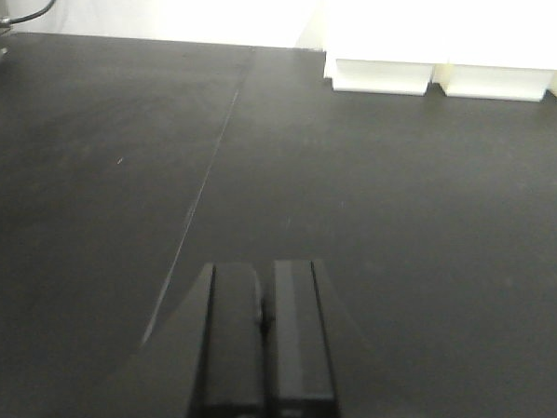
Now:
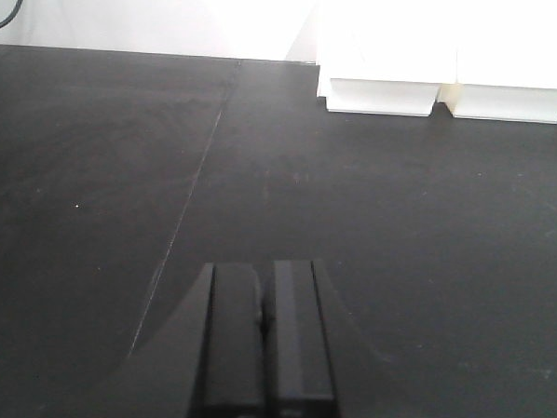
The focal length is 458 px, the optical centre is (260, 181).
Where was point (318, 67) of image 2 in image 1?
[324, 53]
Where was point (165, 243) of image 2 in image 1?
[193, 188]
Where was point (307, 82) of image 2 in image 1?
[315, 66]
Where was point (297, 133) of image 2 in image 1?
[305, 107]
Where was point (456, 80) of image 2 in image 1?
[448, 61]
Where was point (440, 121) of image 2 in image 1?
[434, 99]
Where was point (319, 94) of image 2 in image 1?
[325, 76]
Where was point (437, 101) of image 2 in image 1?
[431, 81]
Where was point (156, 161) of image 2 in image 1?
[182, 128]
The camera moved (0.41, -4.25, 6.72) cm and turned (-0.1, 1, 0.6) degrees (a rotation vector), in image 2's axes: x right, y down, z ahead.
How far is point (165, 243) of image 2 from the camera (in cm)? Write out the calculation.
Same point in image 1: (193, 188)
Lens distortion: small
Corrected for the turn = (193, 188) rotated by (0.1, -1, -0.6) degrees = (185, 188)
Parallax in y = 188 − 243 = -55 px
Pixels from centre = 188 − 181 = 7 px
Depth = (focal length × move down − pixels from centre × move ahead) / parallax = (458 × (-4.25) − 7 × 6.72) / (-55) = (-1946.5 − 47.04) / (-55) = -1993.54 / (-55) = 36.2 cm
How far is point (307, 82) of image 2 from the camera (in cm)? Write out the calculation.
Same point in image 1: (315, 66)
Lens distortion: small
Corrected for the turn = (315, 66) rotated by (0.1, -1, -0.6) degrees = (306, 65)
Parallax in y = 65 − 82 = -17 px
Pixels from centre = 65 − 181 = -116 px
Depth = (focal length × move down − pixels from centre × move ahead) / parallax = (458 × (-4.25) − (-116) × 6.72) / (-17) = (-1946.5 − (-779.52)) / (-17) = -1166.98 / (-17) = 68.6 cm
